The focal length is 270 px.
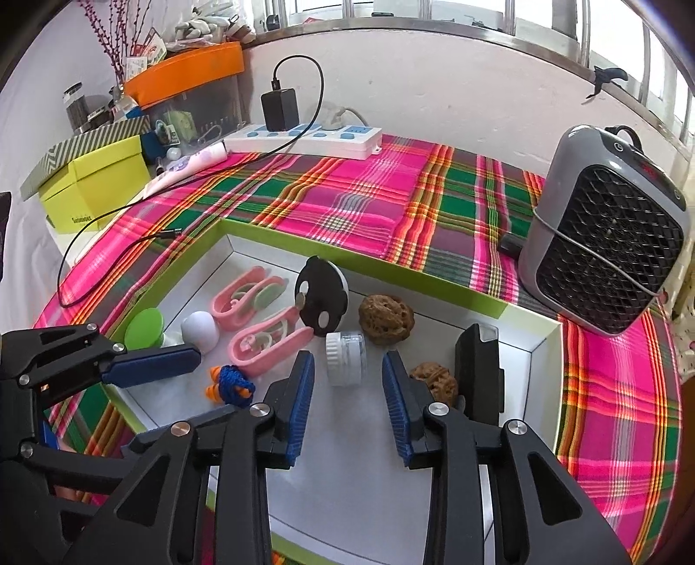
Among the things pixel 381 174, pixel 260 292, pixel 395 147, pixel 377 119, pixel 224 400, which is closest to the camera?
pixel 224 400

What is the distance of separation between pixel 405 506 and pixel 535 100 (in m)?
0.53

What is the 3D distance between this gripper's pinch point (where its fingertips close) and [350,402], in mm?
22

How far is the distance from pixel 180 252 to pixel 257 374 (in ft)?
0.51

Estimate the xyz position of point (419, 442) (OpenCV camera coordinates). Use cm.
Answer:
(2.2, 4.5, 6.9)

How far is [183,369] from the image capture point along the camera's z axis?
0.408ft

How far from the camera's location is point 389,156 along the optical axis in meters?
0.32

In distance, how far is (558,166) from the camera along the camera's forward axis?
10.7 centimetres

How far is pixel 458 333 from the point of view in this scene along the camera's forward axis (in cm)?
15.1

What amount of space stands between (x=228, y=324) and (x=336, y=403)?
0.262 feet

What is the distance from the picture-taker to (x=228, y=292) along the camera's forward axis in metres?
0.16

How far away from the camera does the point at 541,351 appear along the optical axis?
0.403 feet

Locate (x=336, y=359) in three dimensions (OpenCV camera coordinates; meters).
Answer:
(-0.004, 0.031, 0.120)

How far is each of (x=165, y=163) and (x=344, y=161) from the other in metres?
0.39

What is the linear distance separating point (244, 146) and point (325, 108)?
20.1 cm

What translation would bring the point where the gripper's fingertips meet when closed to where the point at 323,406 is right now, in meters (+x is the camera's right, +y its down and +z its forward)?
(-0.013, 0.024, 0.001)

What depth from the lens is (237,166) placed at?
13.07 inches

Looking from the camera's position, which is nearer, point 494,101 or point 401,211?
point 401,211

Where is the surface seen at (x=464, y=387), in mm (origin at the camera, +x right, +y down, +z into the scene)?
(57, 46, 113)

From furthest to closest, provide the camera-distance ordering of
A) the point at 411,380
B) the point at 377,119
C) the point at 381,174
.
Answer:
the point at 377,119, the point at 381,174, the point at 411,380

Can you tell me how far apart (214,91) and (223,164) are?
22.2 cm

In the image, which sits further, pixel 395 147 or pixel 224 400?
pixel 395 147

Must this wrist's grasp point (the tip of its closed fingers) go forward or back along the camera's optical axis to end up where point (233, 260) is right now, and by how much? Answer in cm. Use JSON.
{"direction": "forward", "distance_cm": 7.1}

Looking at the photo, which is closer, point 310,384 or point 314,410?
point 310,384

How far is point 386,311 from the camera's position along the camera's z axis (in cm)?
13.1

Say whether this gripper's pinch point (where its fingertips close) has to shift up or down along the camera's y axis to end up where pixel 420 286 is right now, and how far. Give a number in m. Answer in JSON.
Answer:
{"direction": "up", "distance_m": 0.039}

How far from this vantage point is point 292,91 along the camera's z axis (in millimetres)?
315
